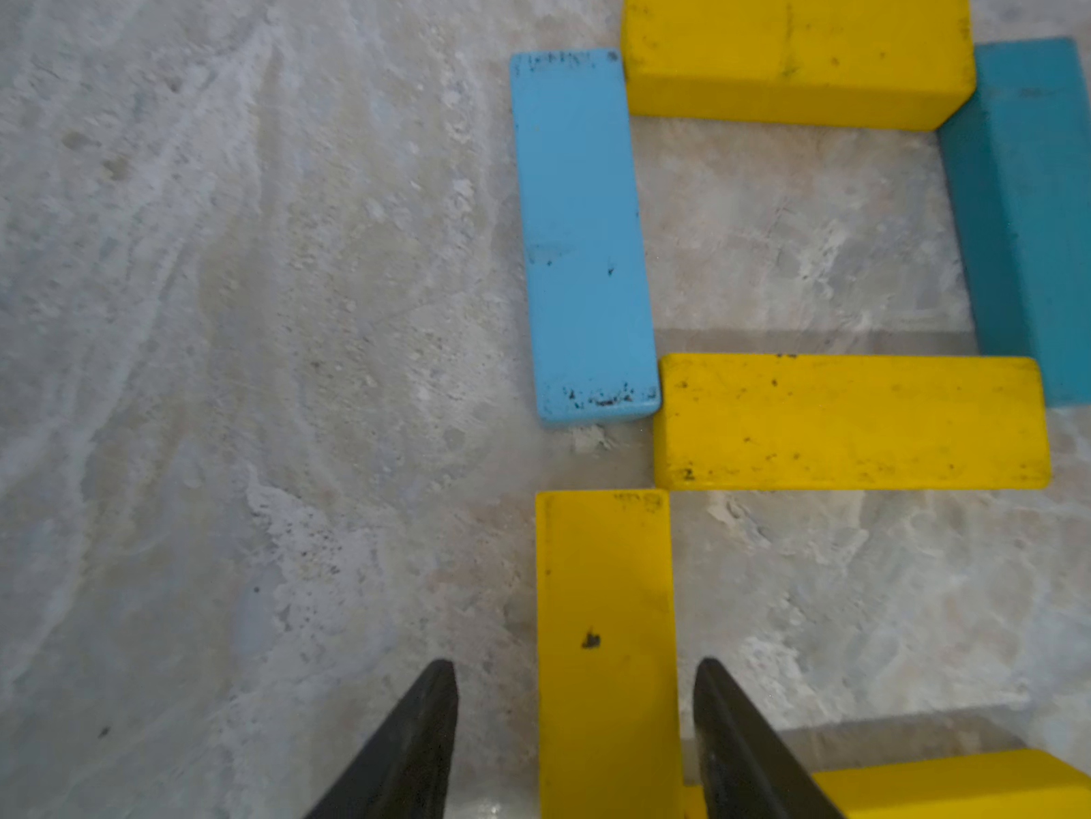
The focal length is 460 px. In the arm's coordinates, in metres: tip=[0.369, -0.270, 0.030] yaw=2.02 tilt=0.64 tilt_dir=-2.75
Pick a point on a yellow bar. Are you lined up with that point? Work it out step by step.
Yellow bar: at (603, 602)
Going straight down, the gripper lands at: (576, 671)
Error right in the image: about 0.005 m
Error up in the image: about 0.013 m
Image right, in the arm's axes = (cos(yaw), sin(yaw)) = (cos(2.02), sin(2.02)) = (-0.434, 0.901)
Image up, in the arm's axes = (-sin(yaw), cos(yaw)) = (-0.901, -0.434)
Move = error right * image right + error up * image up = 0.005 * (-0.434, 0.901) + 0.013 * (-0.901, -0.434) = (-0.014, -0.001) m
New position = tip + move = (0.369, -0.270) + (-0.014, -0.001) = (0.355, -0.271) m
Length of the move = sqrt((-0.014)^2 + (-0.001)^2) = 0.014 m
Lined up (within 0.02 m)? 0.014 < 0.02, so yes
